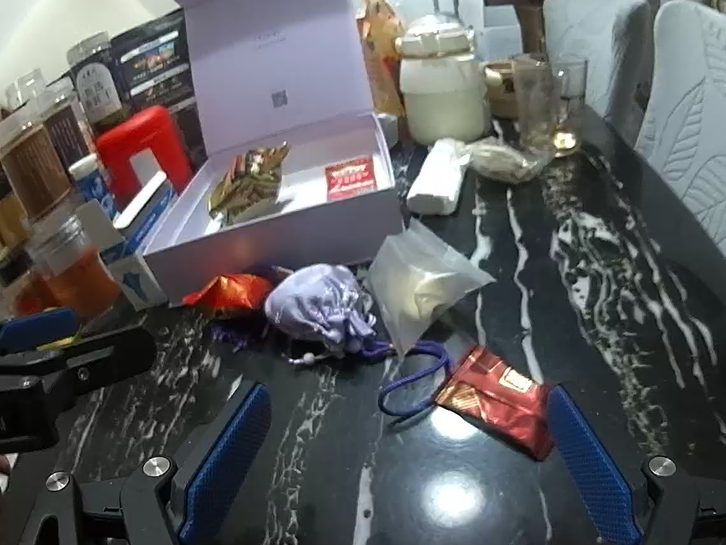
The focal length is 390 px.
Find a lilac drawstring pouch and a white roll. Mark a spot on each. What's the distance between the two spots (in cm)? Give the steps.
Lilac drawstring pouch: pixel (319, 314), depth ≈ 22.9 cm
White roll: pixel (436, 176), depth ≈ 36.3 cm
Gap across the image ≈ 14.1 cm
Depth gap = 36.3 − 22.9 = 13.4 cm
Total distance = √(gap across the image² + depth gap²) = √(14.1² + 13.4²) = 19.5 cm
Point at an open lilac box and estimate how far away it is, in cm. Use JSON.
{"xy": [265, 247], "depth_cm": 28.9}
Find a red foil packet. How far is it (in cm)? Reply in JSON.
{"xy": [226, 291], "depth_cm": 25.9}
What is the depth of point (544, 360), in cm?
21.2
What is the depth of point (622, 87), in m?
0.501
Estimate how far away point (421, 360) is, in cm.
22.9
